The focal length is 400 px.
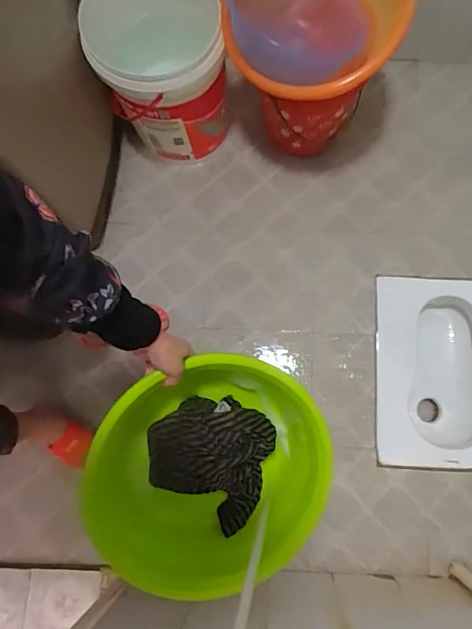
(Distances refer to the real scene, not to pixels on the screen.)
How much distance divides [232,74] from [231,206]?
427mm

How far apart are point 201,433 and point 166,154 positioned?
898 mm

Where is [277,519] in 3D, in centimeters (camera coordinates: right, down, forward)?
(7.7, 36.2, 68.5)

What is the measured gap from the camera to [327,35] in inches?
39.99

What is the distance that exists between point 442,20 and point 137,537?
157.6 cm

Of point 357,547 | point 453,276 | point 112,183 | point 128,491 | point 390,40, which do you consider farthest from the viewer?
point 112,183

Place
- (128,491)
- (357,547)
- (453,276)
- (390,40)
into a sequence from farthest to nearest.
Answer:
(453,276), (357,547), (390,40), (128,491)

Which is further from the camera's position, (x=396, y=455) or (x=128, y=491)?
(x=396, y=455)

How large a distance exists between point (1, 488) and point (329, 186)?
4.044 ft

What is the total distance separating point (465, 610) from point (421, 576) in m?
0.183

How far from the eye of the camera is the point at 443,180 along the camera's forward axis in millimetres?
1195

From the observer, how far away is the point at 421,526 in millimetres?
953

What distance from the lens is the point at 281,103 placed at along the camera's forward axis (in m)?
0.997

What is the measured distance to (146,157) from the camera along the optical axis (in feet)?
4.151

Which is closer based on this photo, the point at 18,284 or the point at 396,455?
the point at 18,284

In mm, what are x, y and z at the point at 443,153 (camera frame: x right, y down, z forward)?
(665, -510, 1232)

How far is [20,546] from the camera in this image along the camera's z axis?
105.4 centimetres

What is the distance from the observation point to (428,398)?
1.208 meters

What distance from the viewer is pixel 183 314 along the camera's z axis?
1167 mm

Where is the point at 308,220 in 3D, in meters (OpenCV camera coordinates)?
(0.221, -0.275, 1.183)

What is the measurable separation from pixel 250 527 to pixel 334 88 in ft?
2.919

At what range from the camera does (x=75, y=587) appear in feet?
3.280

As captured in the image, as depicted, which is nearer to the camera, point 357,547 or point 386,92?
point 357,547
